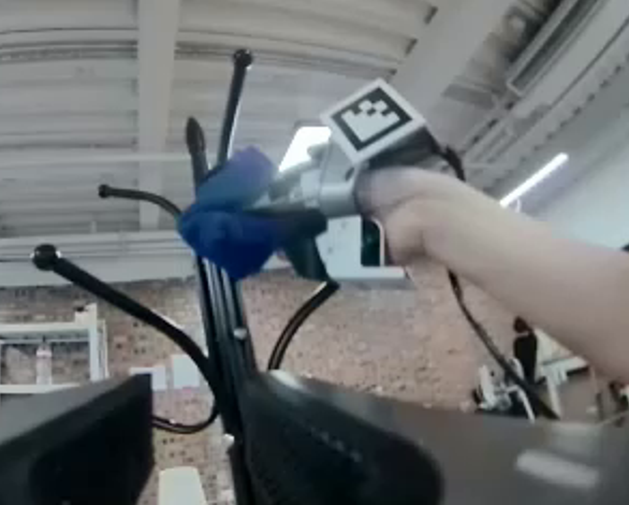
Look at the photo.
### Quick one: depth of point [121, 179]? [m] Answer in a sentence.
Point [121, 179] lies at roughly 1.99 m from the camera.

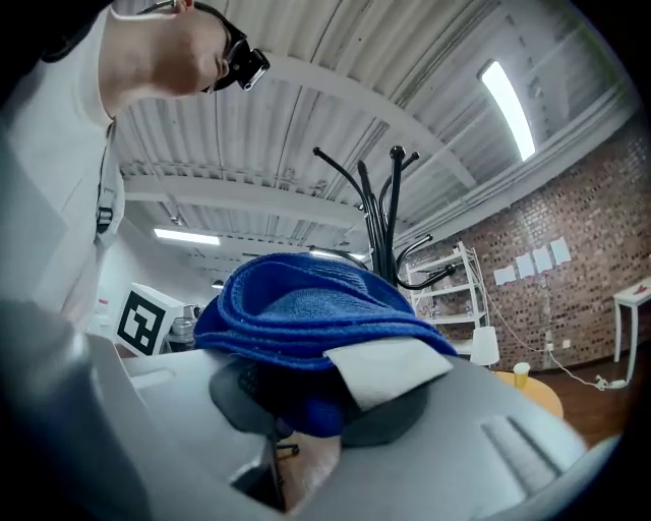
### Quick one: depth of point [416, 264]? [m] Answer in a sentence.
Point [416, 264] lies at roughly 2.67 m from the camera.

